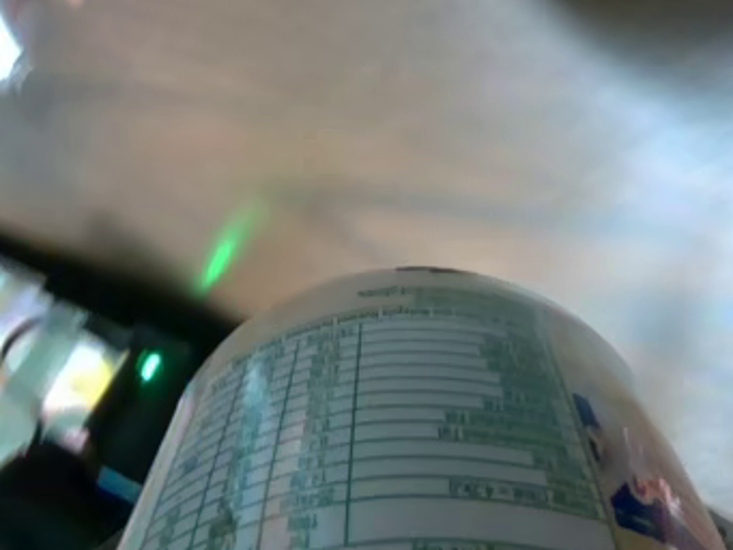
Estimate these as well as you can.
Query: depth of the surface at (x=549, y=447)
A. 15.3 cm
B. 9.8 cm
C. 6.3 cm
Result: C
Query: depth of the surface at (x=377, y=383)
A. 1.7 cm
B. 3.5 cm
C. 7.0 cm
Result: C
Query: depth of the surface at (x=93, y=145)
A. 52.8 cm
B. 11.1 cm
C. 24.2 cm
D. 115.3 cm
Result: C
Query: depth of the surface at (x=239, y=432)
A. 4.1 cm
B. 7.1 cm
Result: B
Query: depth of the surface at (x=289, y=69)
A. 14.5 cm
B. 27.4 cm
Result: A
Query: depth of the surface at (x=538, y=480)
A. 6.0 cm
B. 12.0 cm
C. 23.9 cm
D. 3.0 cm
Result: A
